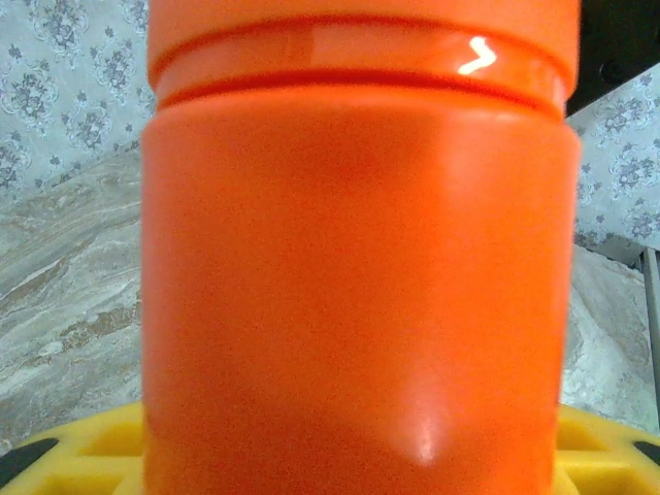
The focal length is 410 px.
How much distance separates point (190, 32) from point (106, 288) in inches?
16.33

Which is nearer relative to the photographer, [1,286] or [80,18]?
[1,286]

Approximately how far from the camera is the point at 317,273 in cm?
4.3

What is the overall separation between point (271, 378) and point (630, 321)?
0.576 m

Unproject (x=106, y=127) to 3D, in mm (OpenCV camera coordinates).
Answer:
(-314, -166, 552)

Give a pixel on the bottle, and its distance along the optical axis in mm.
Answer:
[350, 258], 42 mm

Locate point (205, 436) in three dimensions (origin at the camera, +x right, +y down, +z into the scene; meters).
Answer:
(-0.015, 0.023, 0.048)

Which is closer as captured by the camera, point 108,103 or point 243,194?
point 243,194

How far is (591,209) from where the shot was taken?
617 millimetres

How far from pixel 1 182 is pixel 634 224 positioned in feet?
2.767

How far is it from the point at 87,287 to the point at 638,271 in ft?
2.355

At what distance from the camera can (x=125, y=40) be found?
1.716ft

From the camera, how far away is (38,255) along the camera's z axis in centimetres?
41.4

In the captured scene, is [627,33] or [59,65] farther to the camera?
[59,65]

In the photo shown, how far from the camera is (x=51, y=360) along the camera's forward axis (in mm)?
337

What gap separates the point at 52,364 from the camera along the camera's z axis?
334mm

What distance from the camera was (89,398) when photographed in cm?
32.0

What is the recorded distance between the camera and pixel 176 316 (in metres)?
0.049
